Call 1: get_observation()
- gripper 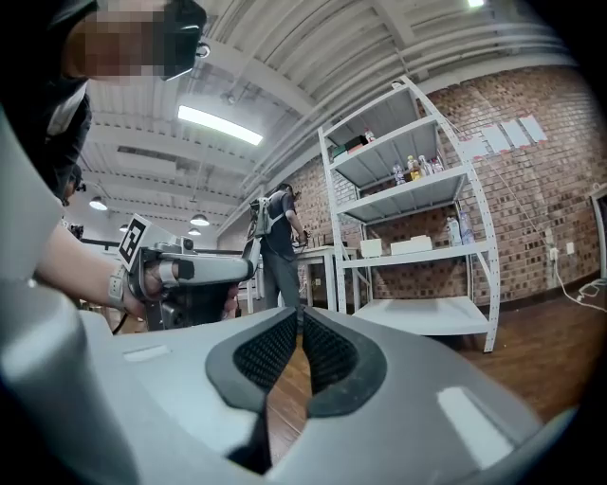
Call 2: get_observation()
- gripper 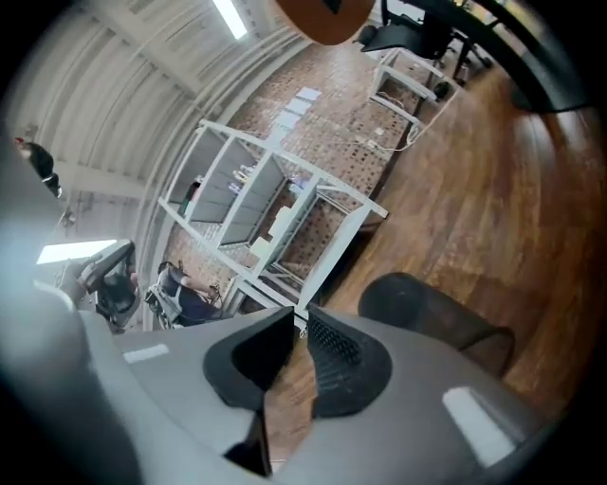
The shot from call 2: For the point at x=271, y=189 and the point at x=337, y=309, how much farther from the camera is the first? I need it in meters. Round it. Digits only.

0.6

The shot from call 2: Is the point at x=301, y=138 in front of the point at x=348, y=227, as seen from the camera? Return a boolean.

False

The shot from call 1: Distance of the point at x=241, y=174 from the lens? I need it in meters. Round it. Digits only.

3.1

